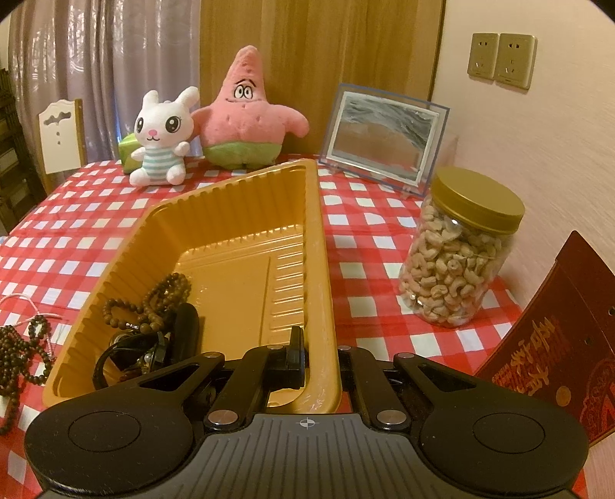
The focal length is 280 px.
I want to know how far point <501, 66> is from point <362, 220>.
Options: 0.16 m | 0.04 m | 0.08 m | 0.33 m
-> 0.33 m
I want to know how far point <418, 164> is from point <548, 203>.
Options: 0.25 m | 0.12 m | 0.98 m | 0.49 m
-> 0.25 m
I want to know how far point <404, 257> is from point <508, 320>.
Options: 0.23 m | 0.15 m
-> 0.15 m
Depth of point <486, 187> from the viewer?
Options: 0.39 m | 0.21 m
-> 0.21 m
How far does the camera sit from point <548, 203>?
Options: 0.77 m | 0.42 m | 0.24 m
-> 0.24 m
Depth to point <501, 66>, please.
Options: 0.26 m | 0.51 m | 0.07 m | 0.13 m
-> 0.26 m
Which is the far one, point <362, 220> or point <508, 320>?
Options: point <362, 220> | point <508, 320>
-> point <362, 220>
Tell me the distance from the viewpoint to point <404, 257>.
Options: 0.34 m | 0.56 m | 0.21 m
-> 0.34 m
